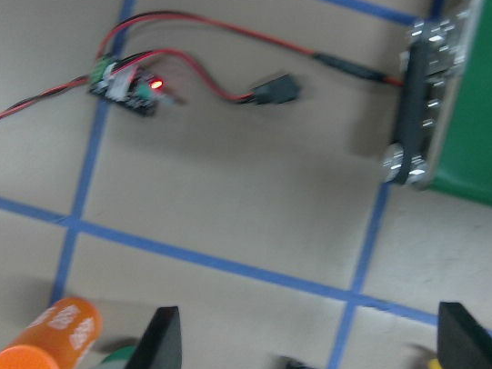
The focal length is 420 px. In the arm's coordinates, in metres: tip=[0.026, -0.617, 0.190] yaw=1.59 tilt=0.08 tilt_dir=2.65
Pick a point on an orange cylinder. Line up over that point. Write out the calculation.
Orange cylinder: at (53, 344)
Where the gripper would land: (280, 222)
Gap right in the image ≈ -0.158 m
Gap up in the image ≈ -0.067 m
Image right, in the arm's axes = (cos(yaw), sin(yaw)) = (cos(1.59), sin(1.59)) = (-0.019, 1.000)
Image up, in the arm's axes = (-sin(yaw), cos(yaw)) = (-1.000, -0.019)
Move = gap right * image right + gap up * image up = -0.158 * (-0.019, 1.000) + (-0.067) * (-1.000, -0.019) = (0.070, -0.157) m
New position = tip + move = (0.026, -0.617) + (0.070, -0.157) = (0.096, -0.774) m
Distance to move = sqrt(0.070^2 + (-0.157)^2) = 0.172 m
Lined up before moving (within 0.02 m)? 0.172 >= 0.02, so no
